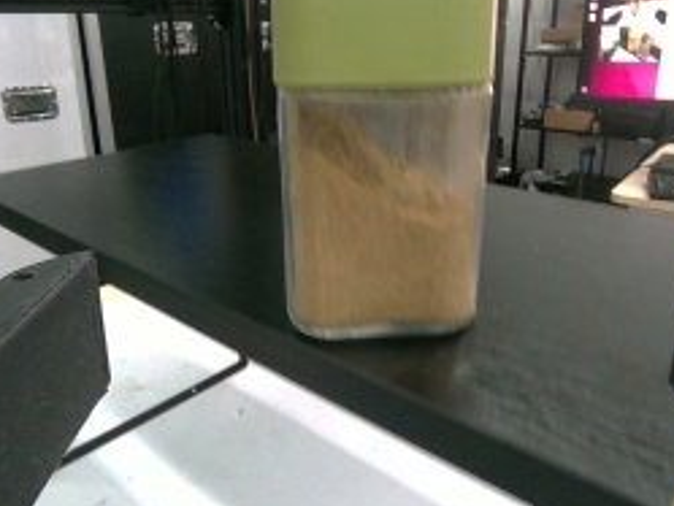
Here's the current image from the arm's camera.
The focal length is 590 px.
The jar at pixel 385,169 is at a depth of 0.156 metres.
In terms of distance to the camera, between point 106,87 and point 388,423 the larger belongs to point 106,87.
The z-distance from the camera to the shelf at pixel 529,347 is 0.169 metres.
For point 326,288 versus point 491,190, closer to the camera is point 326,288.
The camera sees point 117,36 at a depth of 1.900 metres.
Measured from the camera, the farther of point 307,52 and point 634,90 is point 634,90.
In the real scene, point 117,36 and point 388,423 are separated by 2.037 metres, point to point.
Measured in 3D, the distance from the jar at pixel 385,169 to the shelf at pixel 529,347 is 0.066 metres.
